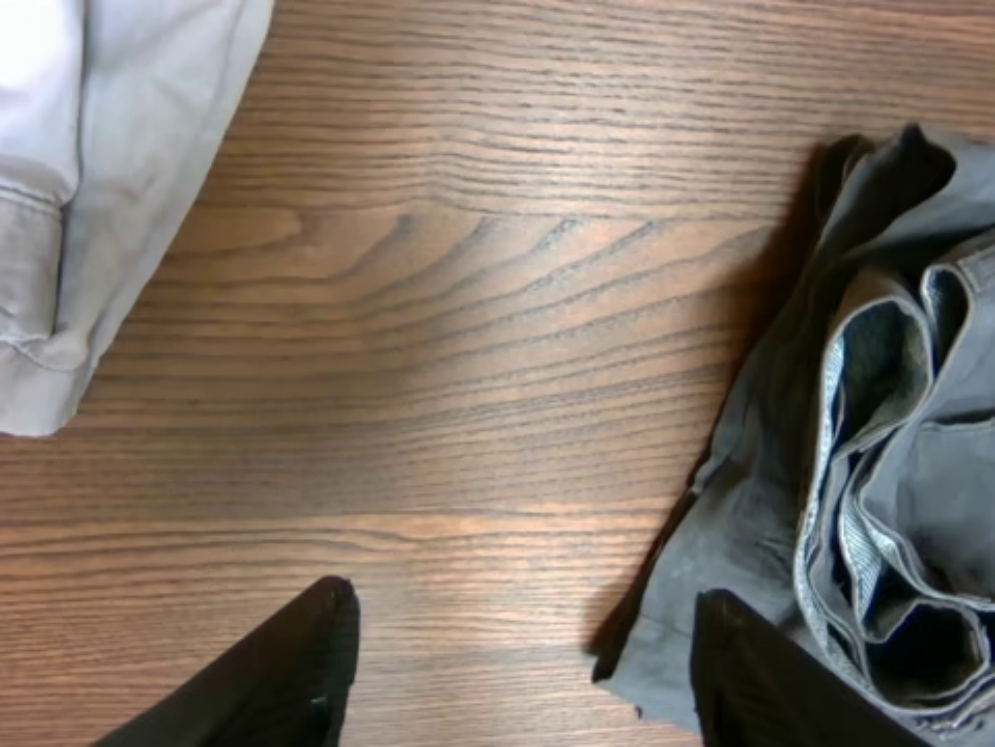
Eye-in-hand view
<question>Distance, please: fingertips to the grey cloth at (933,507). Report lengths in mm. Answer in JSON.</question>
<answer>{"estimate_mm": 255}</answer>
